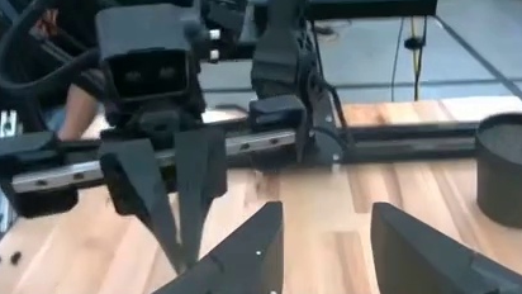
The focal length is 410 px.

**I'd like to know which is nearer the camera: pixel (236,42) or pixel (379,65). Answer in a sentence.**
Pretty sure it's pixel (236,42).

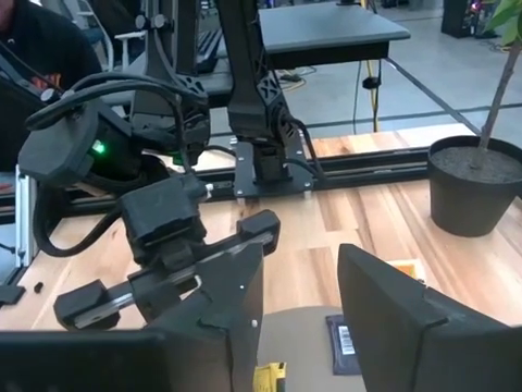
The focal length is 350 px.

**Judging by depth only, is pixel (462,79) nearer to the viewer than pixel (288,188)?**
No.

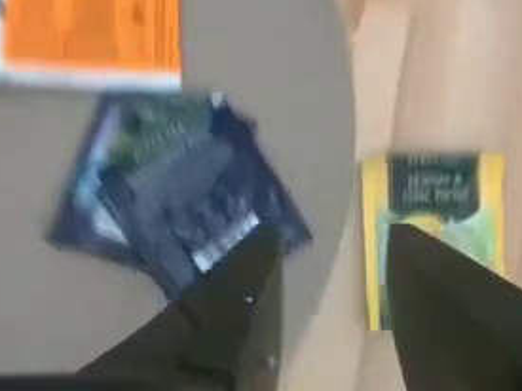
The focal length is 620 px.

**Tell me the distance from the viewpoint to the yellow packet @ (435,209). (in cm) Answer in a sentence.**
That's 27.1 cm.

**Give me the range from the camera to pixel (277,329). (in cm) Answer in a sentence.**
It's roughly 8.7 cm from the lens.

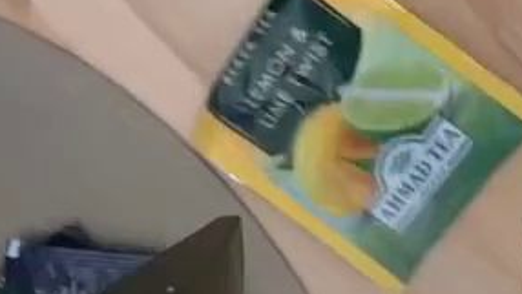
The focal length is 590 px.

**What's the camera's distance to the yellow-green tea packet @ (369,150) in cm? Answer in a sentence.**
Its depth is about 15.7 cm.

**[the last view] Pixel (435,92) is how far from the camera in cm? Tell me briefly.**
About 15.0 cm.

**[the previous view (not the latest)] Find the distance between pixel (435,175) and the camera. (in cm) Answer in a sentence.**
That's 27.3 cm.

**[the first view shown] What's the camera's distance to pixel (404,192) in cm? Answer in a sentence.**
Its depth is about 51.6 cm.

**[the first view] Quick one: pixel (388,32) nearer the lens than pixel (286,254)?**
No.

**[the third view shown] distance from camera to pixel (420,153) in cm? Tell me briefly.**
Roughly 27.7 cm from the viewpoint.

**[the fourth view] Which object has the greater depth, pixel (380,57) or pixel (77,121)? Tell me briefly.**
Pixel (77,121), I'd say.

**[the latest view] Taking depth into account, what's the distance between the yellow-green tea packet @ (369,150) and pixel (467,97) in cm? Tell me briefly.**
Approximately 2.9 cm.

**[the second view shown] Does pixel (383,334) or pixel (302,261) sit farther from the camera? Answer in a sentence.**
Pixel (302,261) is the more distant one.

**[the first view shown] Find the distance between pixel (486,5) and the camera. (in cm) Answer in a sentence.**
Pixel (486,5) sits about 403.5 cm away.

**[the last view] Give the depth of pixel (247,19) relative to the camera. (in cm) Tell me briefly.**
Maybe 16.5 cm.

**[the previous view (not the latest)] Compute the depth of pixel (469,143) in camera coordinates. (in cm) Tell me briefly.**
Looks like 28.0 cm.

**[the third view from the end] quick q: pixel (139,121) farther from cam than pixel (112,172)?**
Yes.

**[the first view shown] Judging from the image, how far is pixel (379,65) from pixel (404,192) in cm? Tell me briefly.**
Looks like 254.2 cm.

